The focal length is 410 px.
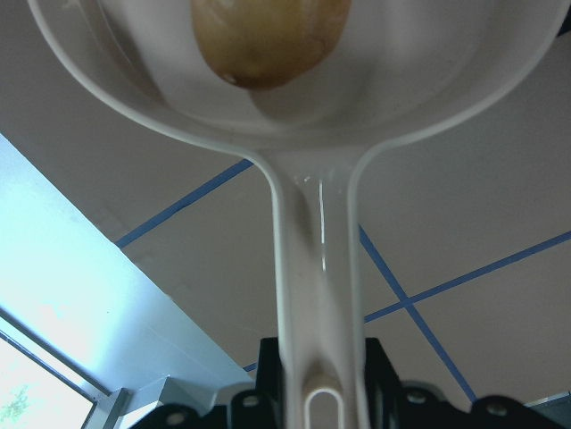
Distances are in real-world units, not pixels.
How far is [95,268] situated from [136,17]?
146.5cm

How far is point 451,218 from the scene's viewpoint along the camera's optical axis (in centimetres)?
41.3

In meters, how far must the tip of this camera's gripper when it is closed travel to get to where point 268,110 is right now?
0.127

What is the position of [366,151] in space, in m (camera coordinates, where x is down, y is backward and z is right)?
(-0.023, -0.150, 0.028)

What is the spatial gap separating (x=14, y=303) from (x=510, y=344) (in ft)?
5.830

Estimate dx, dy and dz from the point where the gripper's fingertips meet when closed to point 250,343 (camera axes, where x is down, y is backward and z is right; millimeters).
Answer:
(104, -364, -60)

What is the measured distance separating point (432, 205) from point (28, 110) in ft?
1.298

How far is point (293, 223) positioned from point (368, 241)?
300 millimetres

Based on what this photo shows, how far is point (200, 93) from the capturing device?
0.214 metres

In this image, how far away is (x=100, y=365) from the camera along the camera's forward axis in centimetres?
178.9

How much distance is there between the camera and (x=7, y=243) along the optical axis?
1469 millimetres

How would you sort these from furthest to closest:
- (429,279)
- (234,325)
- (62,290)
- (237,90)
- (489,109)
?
(62,290) → (234,325) → (429,279) → (489,109) → (237,90)

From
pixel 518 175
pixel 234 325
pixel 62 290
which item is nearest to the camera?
pixel 518 175

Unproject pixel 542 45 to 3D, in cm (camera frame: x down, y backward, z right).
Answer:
(-6.7, -16.1, 10.0)

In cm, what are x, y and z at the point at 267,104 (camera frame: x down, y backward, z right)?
(-5.8, -21.5, -1.1)

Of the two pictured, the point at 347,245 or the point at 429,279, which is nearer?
the point at 347,245

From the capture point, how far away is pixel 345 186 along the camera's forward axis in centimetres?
14.6

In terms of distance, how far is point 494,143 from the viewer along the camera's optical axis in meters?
0.371

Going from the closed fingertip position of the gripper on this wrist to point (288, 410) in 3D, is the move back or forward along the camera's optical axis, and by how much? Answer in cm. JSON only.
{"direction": "back", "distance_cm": 2.6}

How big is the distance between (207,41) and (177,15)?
0.019 m

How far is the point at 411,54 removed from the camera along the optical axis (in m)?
0.212

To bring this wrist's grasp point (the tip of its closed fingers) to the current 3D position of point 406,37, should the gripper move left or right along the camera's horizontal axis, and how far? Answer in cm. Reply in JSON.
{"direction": "right", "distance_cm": 4.8}

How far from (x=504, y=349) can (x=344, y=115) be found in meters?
0.422

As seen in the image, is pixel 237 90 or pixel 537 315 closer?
pixel 237 90

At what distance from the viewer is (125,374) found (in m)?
1.815

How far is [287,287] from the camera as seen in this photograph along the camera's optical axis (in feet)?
0.472

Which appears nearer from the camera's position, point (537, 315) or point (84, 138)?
point (84, 138)
